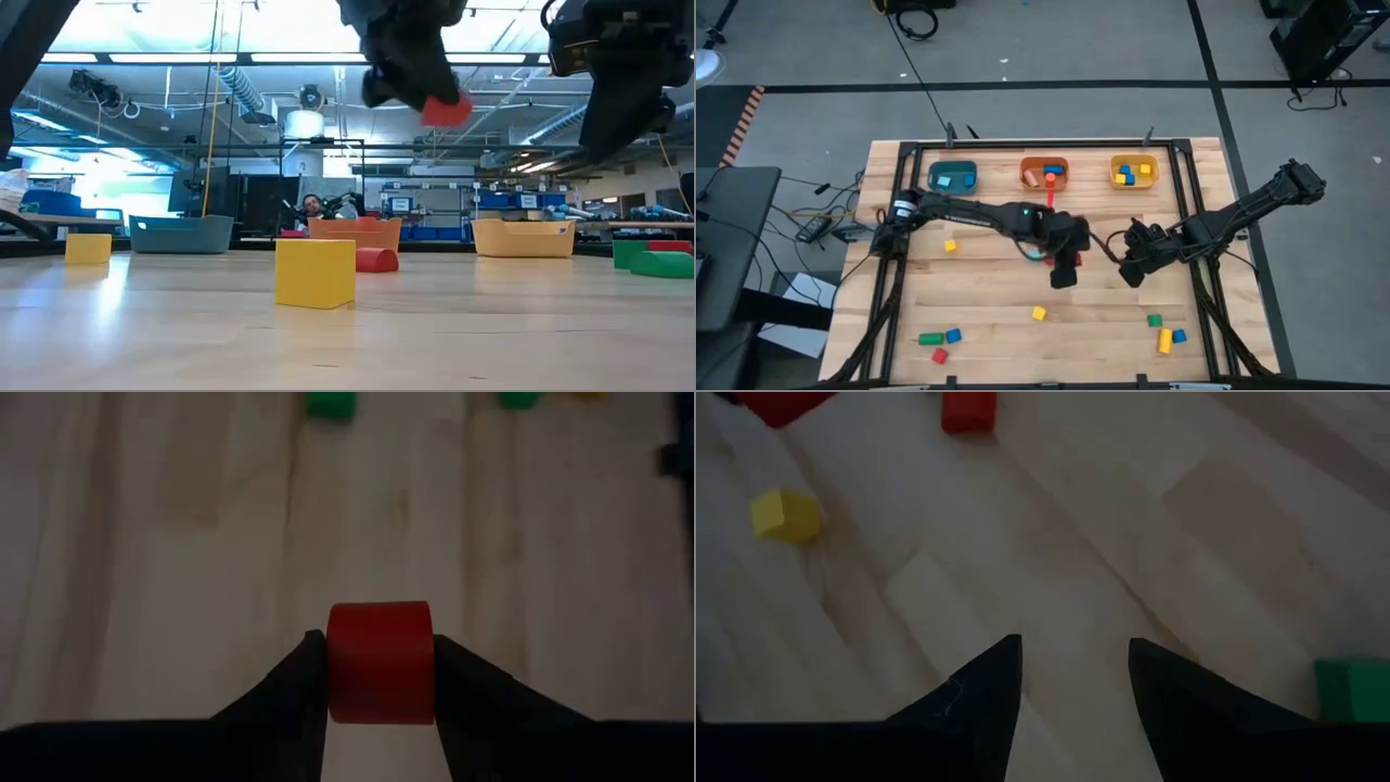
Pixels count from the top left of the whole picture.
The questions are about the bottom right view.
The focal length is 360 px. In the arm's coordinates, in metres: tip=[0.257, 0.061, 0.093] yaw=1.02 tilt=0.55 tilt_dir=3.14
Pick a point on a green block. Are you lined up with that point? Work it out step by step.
Green block: pixel (1350, 690)
Spot straight below the gripper: (1118, 637)
Error right in the picture: about 0.103 m
Error up in the picture: about -0.021 m
Picture right, in the arm's axes = (cos(yaw), sin(yaw)) = (cos(1.02), sin(1.02)) = (0.523, 0.852)
Picture up, in the arm's axes = (-sin(yaw), cos(yaw)) = (-0.852, 0.523)
Move = error right * picture right + error up * picture up = 0.103 * (0.523, 0.852) + (-0.021) * (-0.852, 0.523) = (0.072, 0.077) m
New position = tip + move = (0.257, 0.061) + (0.072, 0.077) = (0.329, 0.138) m
Distance to move = sqrt(0.072^2 + 0.077^2) = 0.105 m
Lined up (within 0.02 m)? 0.105 >= 0.02, so no
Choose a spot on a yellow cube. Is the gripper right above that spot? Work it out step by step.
Yellow cube: pixel (785, 515)
Spot straight below the gripper: (1118, 637)
Error right in the picture: about -0.234 m
Error up in the picture: about 0.085 m
Picture right, in the arm's axes = (cos(yaw), sin(yaw)) = (cos(1.02), sin(1.02)) = (0.523, 0.852)
Picture up, in the arm's axes = (-sin(yaw), cos(yaw)) = (-0.852, 0.523)
Move = error right * picture right + error up * picture up = -0.234 * (0.523, 0.852) + 0.085 * (-0.852, 0.523) = (-0.195, -0.155) m
New position = tip + move = (0.257, 0.061) + (-0.195, -0.155) = (0.062, -0.094) m
Distance to move = sqrt((-0.195)^2 + (-0.155)^2) = 0.249 m
Lined up (within 0.02 m)? 0.249 >= 0.02, so no
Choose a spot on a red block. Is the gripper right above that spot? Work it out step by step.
Red block: pixel (967, 412)
Spot straight below the gripper: (1118, 637)
Error right in the picture: about -0.095 m
Error up in the picture: about 0.149 m
Picture right, in the arm's axes = (cos(yaw), sin(yaw)) = (cos(1.02), sin(1.02)) = (0.523, 0.852)
Picture up, in the arm's axes = (-sin(yaw), cos(yaw)) = (-0.852, 0.523)
Move = error right * picture right + error up * picture up = -0.095 * (0.523, 0.852) + 0.149 * (-0.852, 0.523) = (-0.177, -0.003) m
New position = tip + move = (0.257, 0.061) + (-0.177, -0.003) = (0.080, 0.058) m
Distance to move = sqrt((-0.177)^2 + (-0.003)^2) = 0.177 m
Lined up (within 0.02 m)? 0.177 >= 0.02, so no
